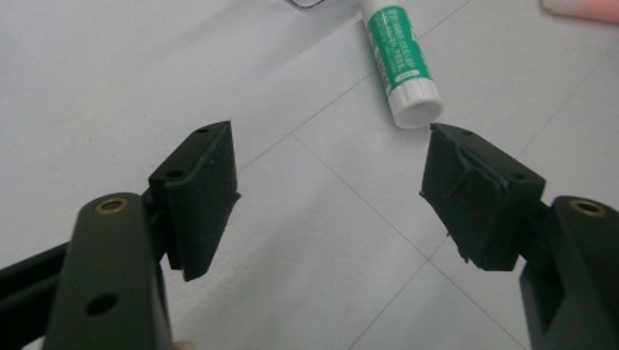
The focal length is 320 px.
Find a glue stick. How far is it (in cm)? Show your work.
Pixel: (400, 61)
Edges: (377, 68), (422, 54)
Span in the image = √((422 - 377)² + (68 - 54)²) = 47 px
Actual span ≈ 2.4 cm
Distance from the camera = focal length × actual span / span in the image = 320 × 2.4 / 47 = 16.3 cm
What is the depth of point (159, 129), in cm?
17.2
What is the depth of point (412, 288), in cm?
13.6
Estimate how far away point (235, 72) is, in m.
0.19
